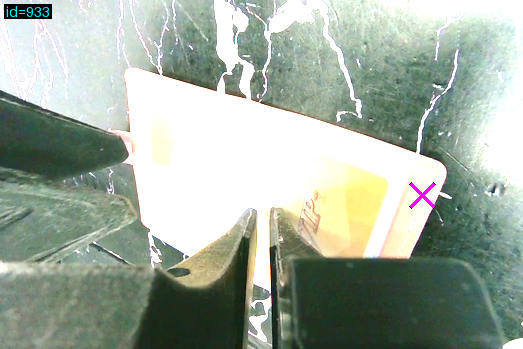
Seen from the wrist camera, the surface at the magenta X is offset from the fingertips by 6 cm right.
